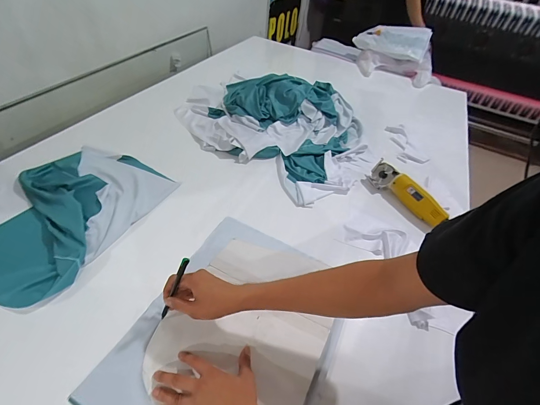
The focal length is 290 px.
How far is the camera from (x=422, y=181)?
3.321 feet

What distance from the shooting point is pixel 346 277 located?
41.9 cm

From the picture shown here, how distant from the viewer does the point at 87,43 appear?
1.143 m

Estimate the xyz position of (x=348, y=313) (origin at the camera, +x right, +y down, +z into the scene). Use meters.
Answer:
(0.118, 0.168, 0.433)

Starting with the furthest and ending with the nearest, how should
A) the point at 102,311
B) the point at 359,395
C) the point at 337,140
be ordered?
the point at 337,140
the point at 102,311
the point at 359,395

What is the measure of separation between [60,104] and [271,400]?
1315 mm

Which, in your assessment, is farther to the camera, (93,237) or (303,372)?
(93,237)

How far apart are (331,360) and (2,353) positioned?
0.569 metres

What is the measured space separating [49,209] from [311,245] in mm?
629

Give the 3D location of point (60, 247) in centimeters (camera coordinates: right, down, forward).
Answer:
(-44.2, 9.5, 60.7)

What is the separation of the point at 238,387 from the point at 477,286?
33.6 cm

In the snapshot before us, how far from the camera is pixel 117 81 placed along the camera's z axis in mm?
1341

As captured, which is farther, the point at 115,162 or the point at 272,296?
the point at 115,162

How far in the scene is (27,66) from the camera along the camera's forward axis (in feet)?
3.444

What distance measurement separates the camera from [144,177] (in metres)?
0.789

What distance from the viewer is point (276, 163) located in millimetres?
895

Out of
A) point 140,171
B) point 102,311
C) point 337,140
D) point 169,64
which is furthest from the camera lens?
point 169,64

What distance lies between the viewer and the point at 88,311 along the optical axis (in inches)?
22.18

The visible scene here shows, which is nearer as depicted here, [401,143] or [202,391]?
[202,391]

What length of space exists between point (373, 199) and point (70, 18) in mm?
1258

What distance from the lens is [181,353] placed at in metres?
0.499

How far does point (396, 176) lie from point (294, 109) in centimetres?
41.6

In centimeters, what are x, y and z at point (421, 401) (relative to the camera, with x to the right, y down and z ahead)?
(25.7, 33.8, 48.8)
